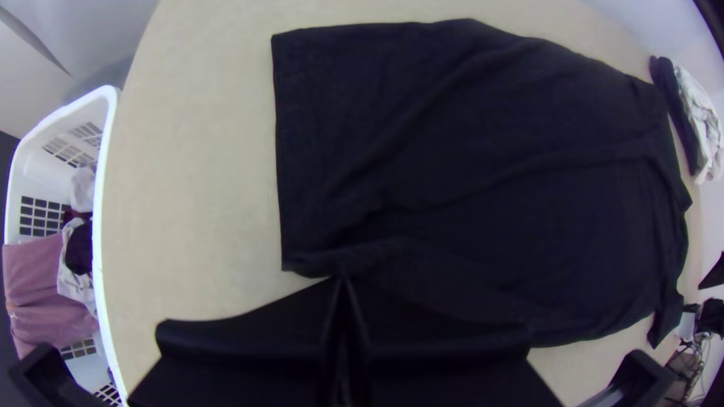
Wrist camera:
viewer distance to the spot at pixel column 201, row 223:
18.3 centimetres
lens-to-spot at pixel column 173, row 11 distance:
21.7 centimetres
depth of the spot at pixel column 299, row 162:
19.3 centimetres
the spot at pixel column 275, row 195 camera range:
19.1 centimetres
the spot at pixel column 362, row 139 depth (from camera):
19.7 centimetres
